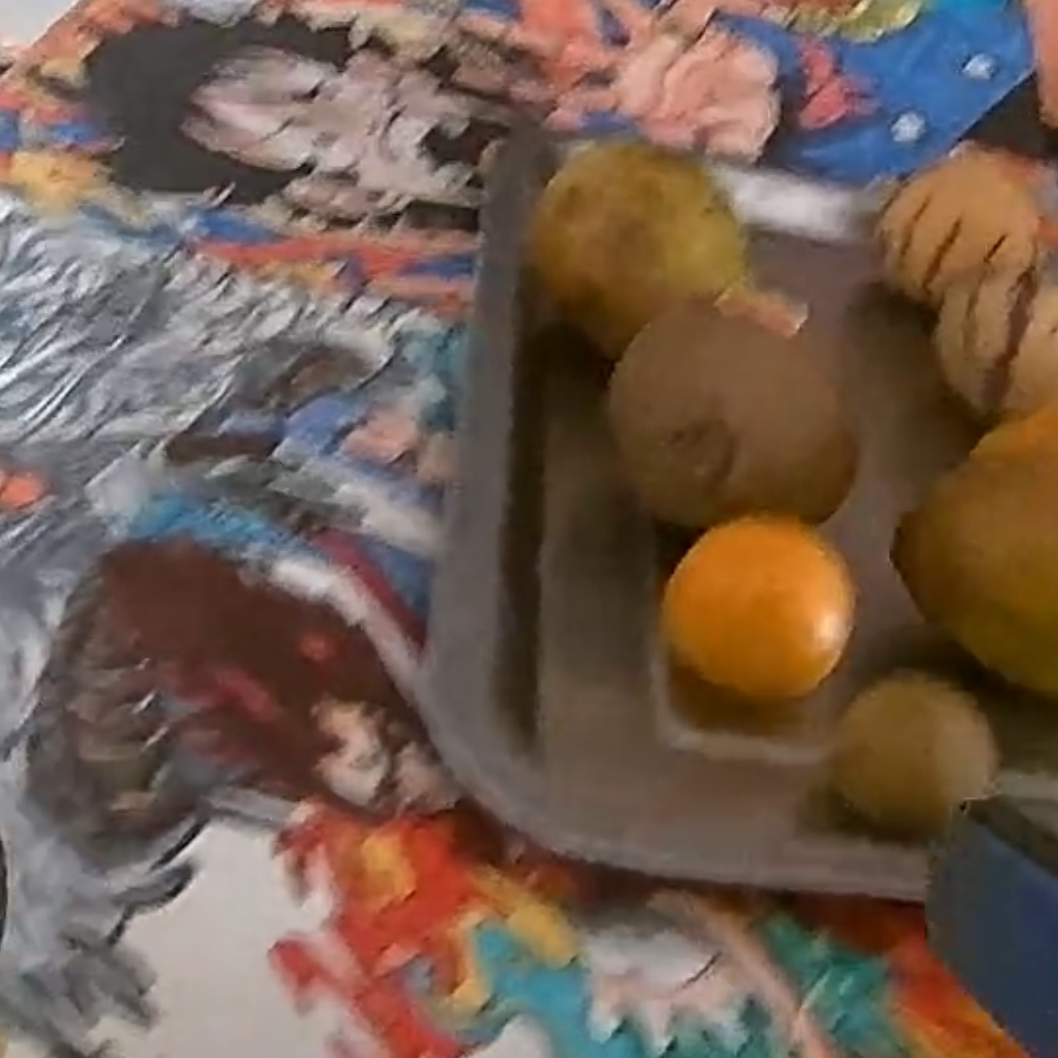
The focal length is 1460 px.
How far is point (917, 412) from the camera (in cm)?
38.0
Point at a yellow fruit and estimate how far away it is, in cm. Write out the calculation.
Location: (765, 600)
Endpoints: (673, 577), (849, 636)
Apparent span = sqrt((849 - 673)**2 + (636 - 577)**2) = 186 px
True span ~ 3.5 cm
Distance = focal length * true span / apparent span = 1460 * 3.5 / 186 = 27.5 cm
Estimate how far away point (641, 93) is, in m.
0.527
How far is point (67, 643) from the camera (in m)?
0.236
